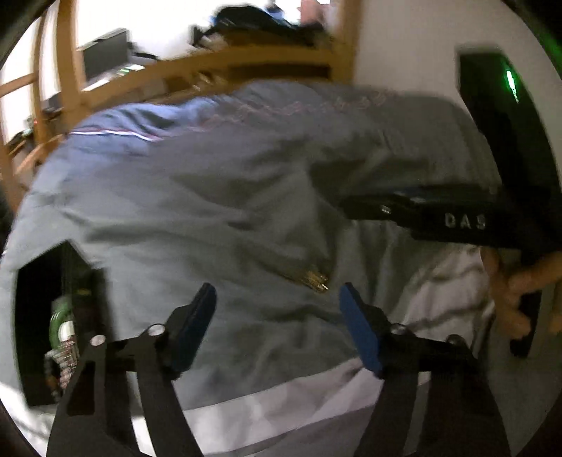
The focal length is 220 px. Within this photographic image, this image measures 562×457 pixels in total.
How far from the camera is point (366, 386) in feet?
0.402

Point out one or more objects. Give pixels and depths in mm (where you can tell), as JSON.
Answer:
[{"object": "black jewelry box", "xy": [39, 316]}, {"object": "green bangle", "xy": [58, 322]}, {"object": "grey duvet", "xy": [218, 197], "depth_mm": 276}]

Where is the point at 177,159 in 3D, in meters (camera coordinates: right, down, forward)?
(-0.176, -0.130, 0.331)

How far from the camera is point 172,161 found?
32.7 centimetres

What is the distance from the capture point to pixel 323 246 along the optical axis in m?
0.243

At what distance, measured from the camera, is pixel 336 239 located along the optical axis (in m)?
0.251

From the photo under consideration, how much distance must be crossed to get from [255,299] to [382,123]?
506mm

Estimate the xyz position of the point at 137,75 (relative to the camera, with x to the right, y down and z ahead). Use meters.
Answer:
(-0.460, -0.515, 0.448)

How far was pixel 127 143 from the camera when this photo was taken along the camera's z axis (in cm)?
34.2

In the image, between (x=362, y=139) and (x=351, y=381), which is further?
(x=362, y=139)

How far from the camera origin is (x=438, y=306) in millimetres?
160

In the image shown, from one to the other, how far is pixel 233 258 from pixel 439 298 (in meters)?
0.221

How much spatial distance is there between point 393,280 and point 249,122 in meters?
0.389

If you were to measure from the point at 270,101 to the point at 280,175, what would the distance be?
11.83 inches

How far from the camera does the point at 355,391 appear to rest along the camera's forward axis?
12.2cm

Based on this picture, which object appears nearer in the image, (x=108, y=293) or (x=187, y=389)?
(x=187, y=389)

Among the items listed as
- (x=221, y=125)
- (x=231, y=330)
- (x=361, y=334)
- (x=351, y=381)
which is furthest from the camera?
(x=221, y=125)

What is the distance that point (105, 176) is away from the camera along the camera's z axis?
280mm
